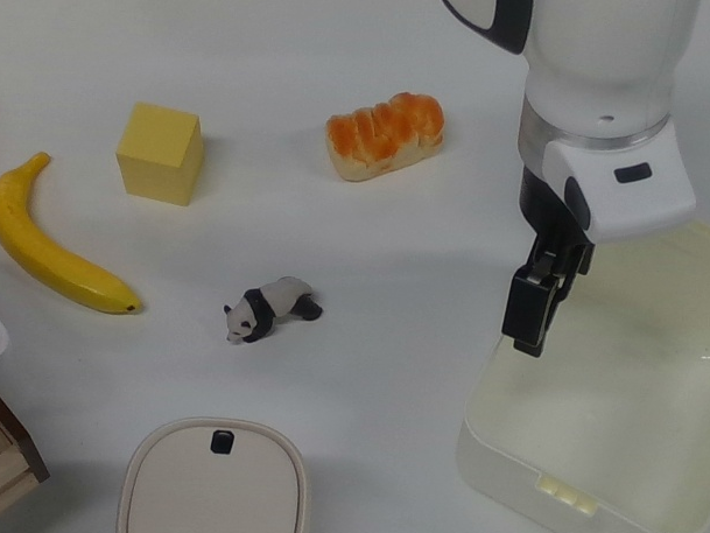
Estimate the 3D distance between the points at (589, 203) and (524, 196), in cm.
9.3
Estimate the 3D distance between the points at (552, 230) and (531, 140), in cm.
7.3
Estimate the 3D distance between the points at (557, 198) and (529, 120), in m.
0.059
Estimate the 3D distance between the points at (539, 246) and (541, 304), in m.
0.041
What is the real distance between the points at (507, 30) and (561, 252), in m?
0.165
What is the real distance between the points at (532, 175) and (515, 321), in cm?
11.2
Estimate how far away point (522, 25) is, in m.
0.598
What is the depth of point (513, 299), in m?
0.712
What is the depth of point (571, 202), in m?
0.629
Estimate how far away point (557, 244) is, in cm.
69.8
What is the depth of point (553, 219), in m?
0.684
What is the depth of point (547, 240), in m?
0.701
